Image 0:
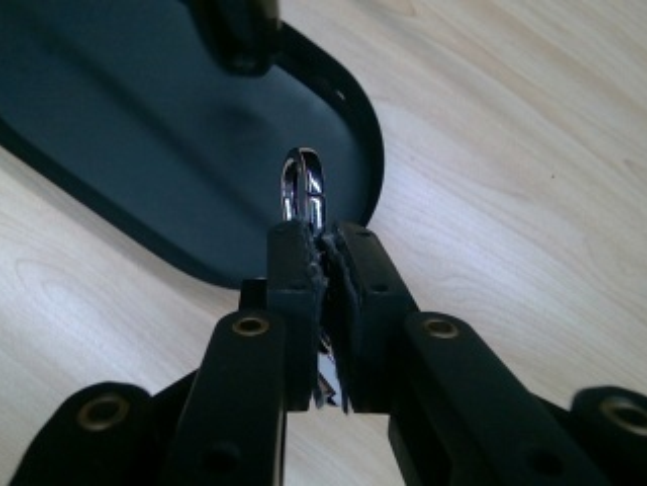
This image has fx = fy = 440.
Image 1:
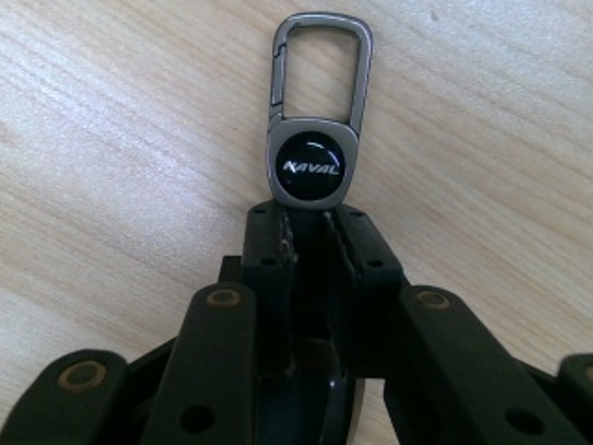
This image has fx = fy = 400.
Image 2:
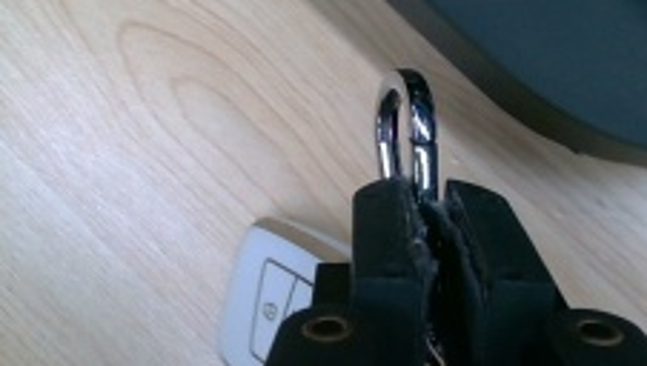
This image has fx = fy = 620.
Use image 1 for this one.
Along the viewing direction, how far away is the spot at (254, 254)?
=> Roughly 7.4 centimeters from the viewpoint.
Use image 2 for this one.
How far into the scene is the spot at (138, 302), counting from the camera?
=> The spot at (138, 302) sits about 17.8 centimeters away.
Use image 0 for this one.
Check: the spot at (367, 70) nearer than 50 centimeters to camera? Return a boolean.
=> True
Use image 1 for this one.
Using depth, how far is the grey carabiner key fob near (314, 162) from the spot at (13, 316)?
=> 9.9 centimeters or so.
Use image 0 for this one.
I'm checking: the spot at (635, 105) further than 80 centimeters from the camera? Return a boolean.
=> False
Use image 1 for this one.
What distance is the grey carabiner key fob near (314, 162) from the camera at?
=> 8.1 centimeters or so.
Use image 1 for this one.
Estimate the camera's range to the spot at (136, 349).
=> 11.7 centimeters.
